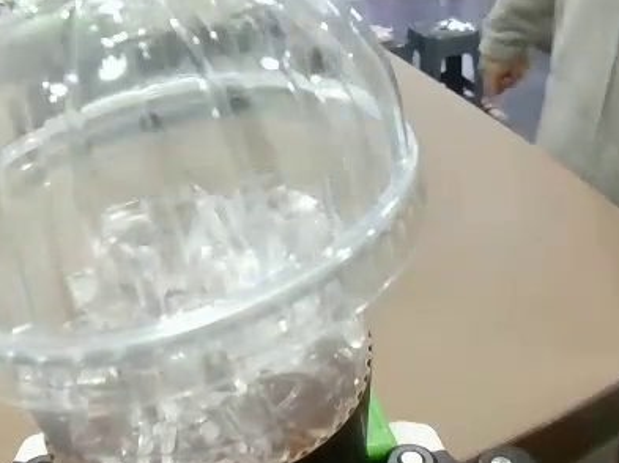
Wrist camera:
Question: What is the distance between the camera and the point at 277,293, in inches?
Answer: I'd estimate 3.3 inches.

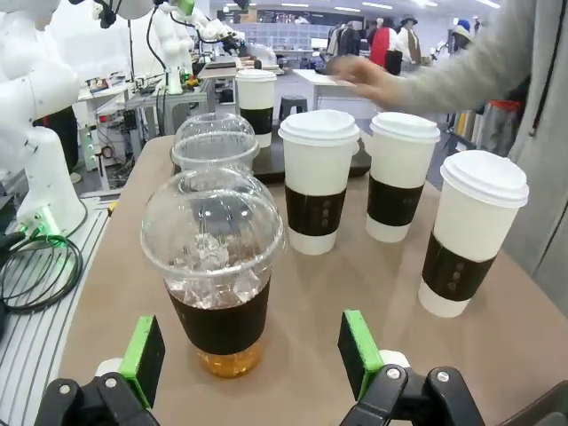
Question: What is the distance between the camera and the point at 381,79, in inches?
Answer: I'd estimate 20.4 inches.

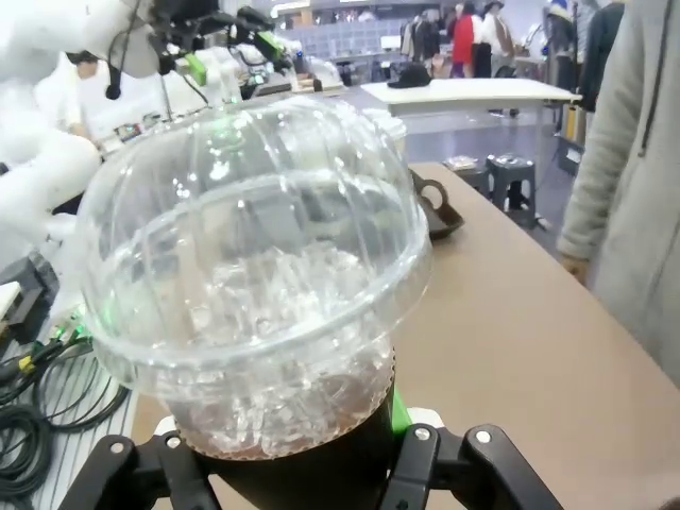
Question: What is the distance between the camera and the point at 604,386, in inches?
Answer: I'd estimate 12.9 inches.

